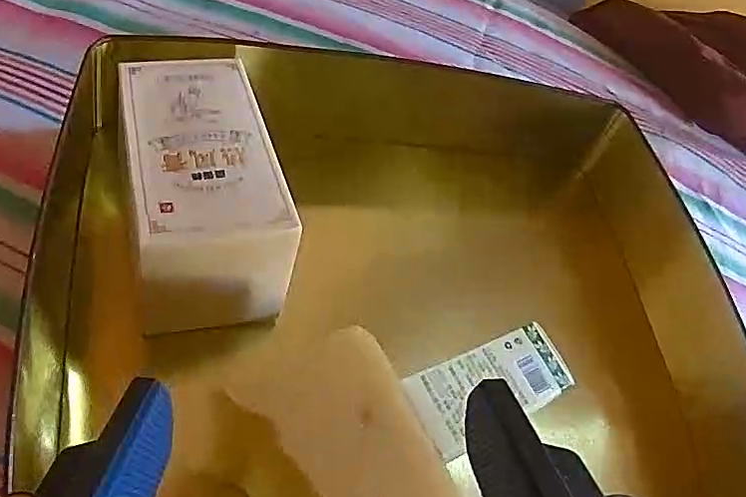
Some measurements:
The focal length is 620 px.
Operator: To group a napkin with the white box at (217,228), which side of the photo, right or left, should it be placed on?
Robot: left
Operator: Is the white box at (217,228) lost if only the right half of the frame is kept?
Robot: yes
